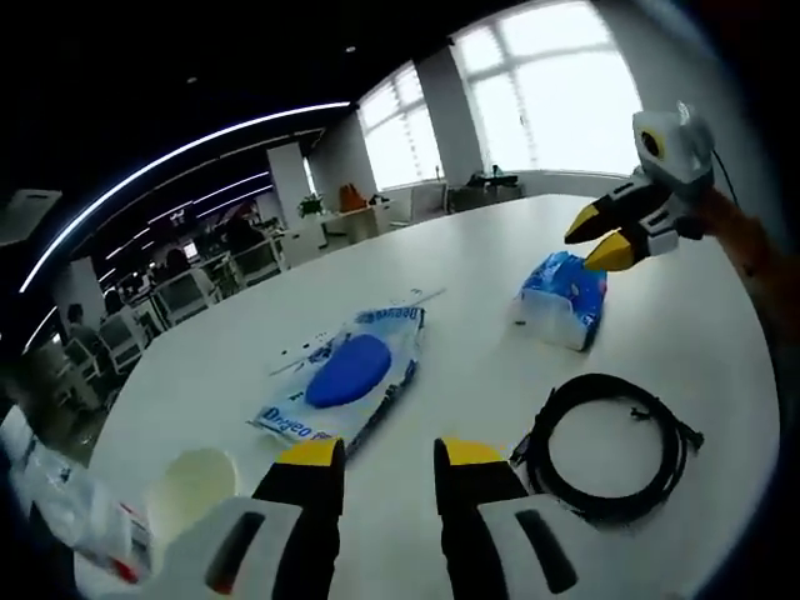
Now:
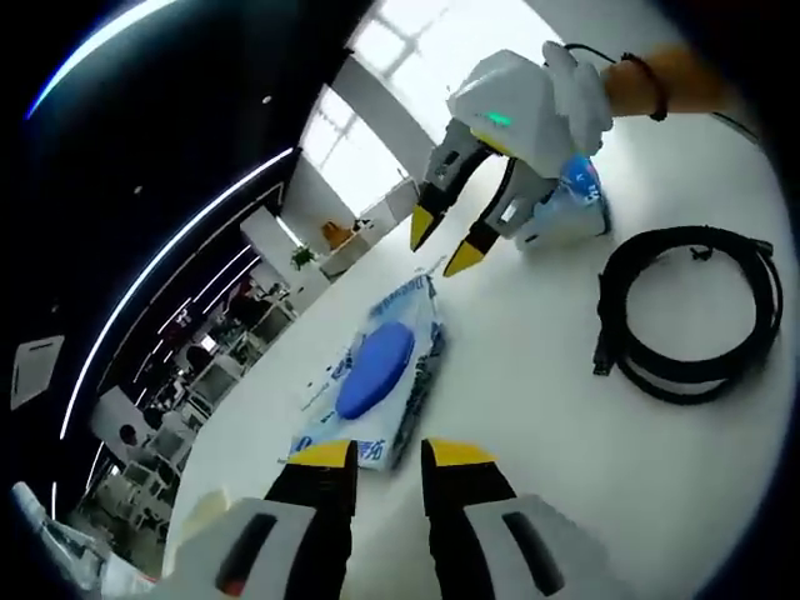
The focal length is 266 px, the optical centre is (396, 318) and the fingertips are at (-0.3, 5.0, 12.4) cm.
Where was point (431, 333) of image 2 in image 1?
[407, 368]
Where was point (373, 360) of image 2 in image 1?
[350, 363]
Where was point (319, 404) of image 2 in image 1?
[291, 380]
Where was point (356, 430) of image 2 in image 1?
[320, 421]
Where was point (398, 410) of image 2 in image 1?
[360, 421]
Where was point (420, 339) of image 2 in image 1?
[395, 367]
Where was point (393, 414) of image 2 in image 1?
[355, 422]
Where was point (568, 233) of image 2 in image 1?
[551, 335]
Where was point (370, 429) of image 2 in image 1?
[333, 425]
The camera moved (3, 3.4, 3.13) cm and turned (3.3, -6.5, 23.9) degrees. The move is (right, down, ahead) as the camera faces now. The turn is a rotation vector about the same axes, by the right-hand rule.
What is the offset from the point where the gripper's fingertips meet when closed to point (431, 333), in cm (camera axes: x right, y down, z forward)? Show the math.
In image 1: (407, 368)
Lens distortion: small
Without the rotation = (407, 368) rotated by (-3.3, 6.5, -23.9) degrees = (460, 369)
Parallax in y = 369 - 333 = 36 px
Pixels from centre = 369 - 318 = 51 px
Depth = (focal length × move down - pixels from centre × move ahead) / parallax = (266 × 3.4 - 51 × 3.13) / 36 = (904.4 - 159.63) / 36 = 744.77 / 36 = 20.7 cm
Right of the camera = (x - centre x) × depth / focal length = (431 - 396) × 20.7 / 266 = 2.7 cm
Down from the camera = (y - centre y) × depth / focal length = (333 - 318) × 20.7 / 266 = 1.2 cm
From the fingertips = (right, down, depth) - fingertips = (2.7, 1.2, 20.7) - (-0.3, 5.0, 12.4) = (3.0, -3.8, 8.3) cm
Would closing now pinch that exact spot? no
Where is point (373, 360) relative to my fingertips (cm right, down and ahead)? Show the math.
In image 1: (350, 363)
Lens distortion: small
Without the rotation = (350, 363) rotated by (-3.3, 6.5, -23.9) degrees = (405, 387)
Parallax in x = 405 - 373 = 32 px
Pixels from centre = 405 - 396 = 9 px
Depth = (focal length × move right - pixels from centre × move ahead) / parallax = (266 × 3 - 9 × 3.13) / 32 = (798 - 28.17) / 32 = 769.83 / 32 = 24.1 cm
Right of the camera = (x - centre x) × depth / focal length = (373 - 396) × 24.1 / 266 = -2.1 cm
Down from the camera = (y - centre y) × depth / focal length = (360 - 318) × 24.1 / 266 = 3.8 cm
From the fingertips = (right, down, depth) - fingertips = (-2.1, 3.8, 24.1) - (-0.3, 5.0, 12.4) = (-1.8, -1.2, 11.7) cm
Would closing now pinch that exact spot? no
